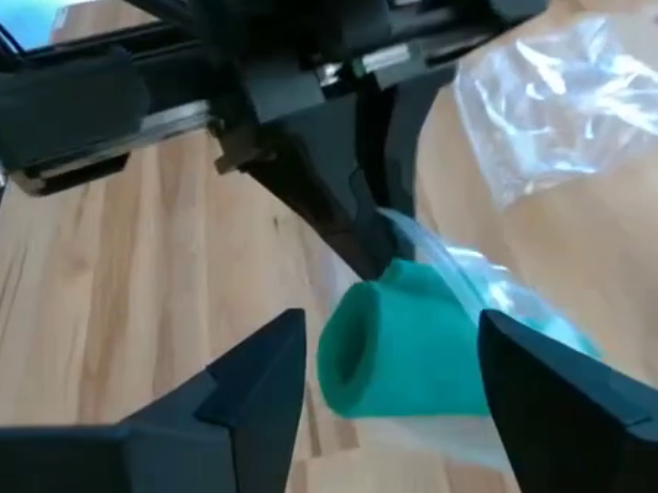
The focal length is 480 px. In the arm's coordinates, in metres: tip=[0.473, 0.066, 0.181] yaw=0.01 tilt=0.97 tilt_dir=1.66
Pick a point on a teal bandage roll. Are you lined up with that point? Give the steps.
Teal bandage roll: at (395, 347)
Where the gripper would land if lowered straight down: (402, 376)
Offset right in the image: about -0.002 m
Offset up in the image: about 0.008 m
Image right, in the arm's axes = (cos(yaw), sin(yaw)) = (cos(0.01), sin(0.01)) = (1.000, 0.010)
Image up, in the arm's axes = (-sin(yaw), cos(yaw)) = (-0.010, 1.000)
Move = offset right * image right + offset up * image up = -0.002 * (1.000, 0.010) + 0.008 * (-0.010, 1.000) = (-0.002, 0.008) m
Goal = tip + move = (0.473, 0.066) + (-0.002, 0.008) = (0.471, 0.074) m
Length of the move = sqrt((-0.002)^2 + 0.008^2) = 0.008 m
Lined up (within 0.02 m)? 0.008 < 0.02, so yes
